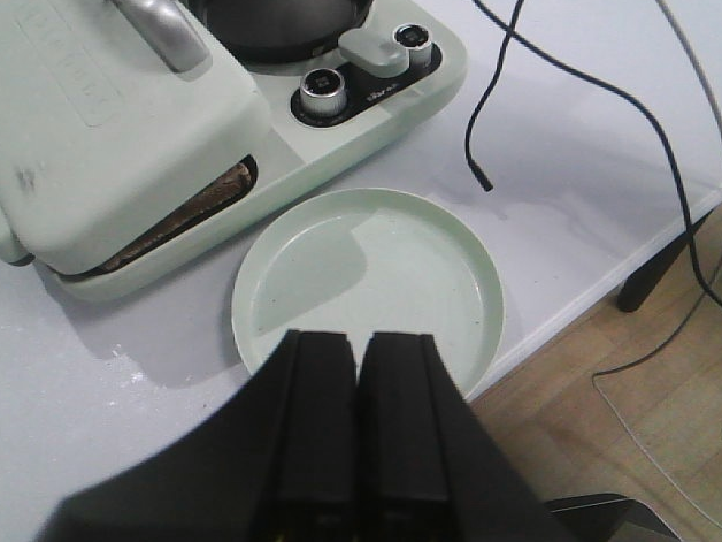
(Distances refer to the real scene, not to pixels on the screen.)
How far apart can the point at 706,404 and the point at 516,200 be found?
98.0 cm

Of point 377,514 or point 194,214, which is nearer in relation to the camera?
point 377,514

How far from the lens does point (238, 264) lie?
1.372 feet

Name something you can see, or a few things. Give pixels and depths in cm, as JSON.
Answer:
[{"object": "bread", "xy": [176, 222], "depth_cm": 35.9}, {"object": "lid", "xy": [107, 132], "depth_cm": 32.8}, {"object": "plate", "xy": [368, 283], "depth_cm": 40.4}]

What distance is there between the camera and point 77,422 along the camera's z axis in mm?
366

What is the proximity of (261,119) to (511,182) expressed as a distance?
21.9 centimetres

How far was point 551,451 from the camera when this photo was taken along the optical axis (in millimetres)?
1120

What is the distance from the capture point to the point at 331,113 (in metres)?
0.406

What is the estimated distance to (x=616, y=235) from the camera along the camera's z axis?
0.430 m

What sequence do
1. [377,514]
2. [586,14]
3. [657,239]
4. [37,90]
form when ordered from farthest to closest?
[586,14]
[657,239]
[37,90]
[377,514]

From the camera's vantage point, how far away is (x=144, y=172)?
317 millimetres

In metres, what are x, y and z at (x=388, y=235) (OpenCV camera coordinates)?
(0.020, -0.027, 0.424)

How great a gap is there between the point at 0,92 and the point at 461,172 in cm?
33.2

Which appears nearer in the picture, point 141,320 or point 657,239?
point 141,320

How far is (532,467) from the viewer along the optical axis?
1105mm

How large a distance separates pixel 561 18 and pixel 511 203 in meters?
0.233

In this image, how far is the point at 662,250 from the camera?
17.25 inches

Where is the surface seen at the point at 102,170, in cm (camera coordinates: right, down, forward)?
(-14.6, -5.7, 31.9)
